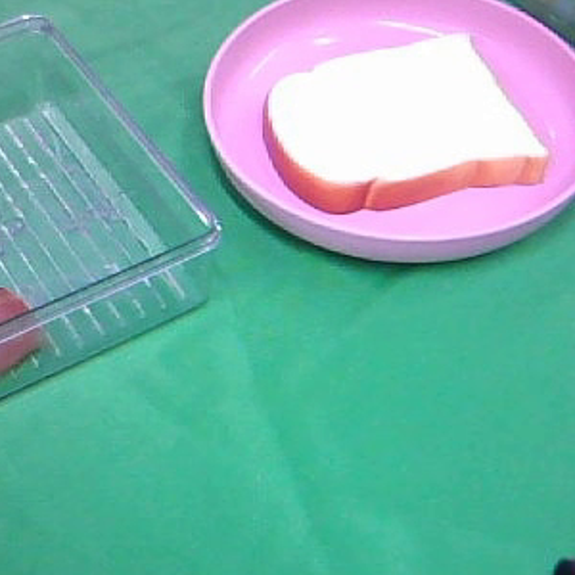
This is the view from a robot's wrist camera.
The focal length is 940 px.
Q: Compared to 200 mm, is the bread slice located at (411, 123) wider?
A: no
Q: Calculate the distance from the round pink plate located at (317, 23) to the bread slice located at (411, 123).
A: 10.6 cm
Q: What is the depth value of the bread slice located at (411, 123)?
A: 49.3 cm
